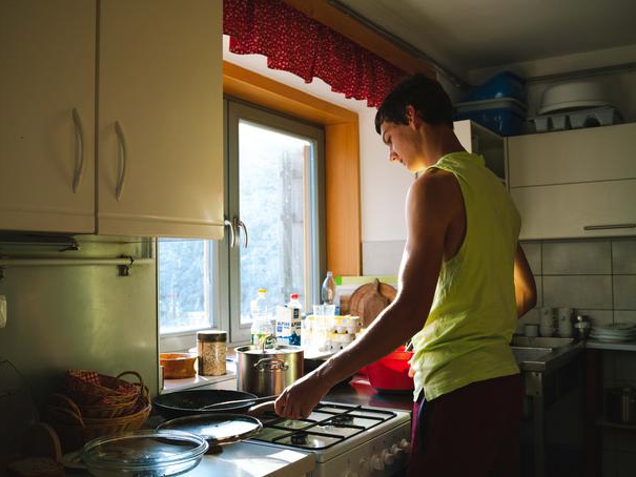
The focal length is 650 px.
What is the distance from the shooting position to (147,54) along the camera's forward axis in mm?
1426

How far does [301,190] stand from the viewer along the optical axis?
315 cm

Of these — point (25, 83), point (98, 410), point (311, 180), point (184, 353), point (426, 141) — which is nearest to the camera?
point (25, 83)

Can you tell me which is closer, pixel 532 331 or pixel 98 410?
pixel 98 410

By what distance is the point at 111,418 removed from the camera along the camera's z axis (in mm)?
1409

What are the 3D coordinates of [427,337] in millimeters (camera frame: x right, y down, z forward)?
(258, 235, 1535)

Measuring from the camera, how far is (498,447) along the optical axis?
5.02 feet

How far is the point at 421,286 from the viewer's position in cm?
140

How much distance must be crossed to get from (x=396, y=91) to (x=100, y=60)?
0.75 metres

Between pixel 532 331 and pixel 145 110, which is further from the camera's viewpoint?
pixel 532 331

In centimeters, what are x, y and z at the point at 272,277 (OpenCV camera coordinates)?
(-20, 18, 291)

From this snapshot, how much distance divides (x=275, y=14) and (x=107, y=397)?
53.8 inches

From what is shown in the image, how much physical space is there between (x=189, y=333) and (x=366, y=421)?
91cm

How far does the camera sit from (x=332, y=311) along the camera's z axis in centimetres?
268

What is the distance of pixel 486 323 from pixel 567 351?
160 cm

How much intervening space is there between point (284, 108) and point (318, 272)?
0.81 metres

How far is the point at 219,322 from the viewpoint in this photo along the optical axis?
8.40 ft

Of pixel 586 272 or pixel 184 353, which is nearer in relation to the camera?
pixel 184 353

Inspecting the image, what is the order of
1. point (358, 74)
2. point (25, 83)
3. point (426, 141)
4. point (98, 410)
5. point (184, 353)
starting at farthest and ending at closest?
point (358, 74) > point (184, 353) > point (426, 141) > point (98, 410) > point (25, 83)

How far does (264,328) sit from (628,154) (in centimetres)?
206

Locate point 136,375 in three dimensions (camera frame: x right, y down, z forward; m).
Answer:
(-0.48, 0.36, 1.69)

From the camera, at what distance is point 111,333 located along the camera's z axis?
1.66 m

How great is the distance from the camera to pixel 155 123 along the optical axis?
144 cm
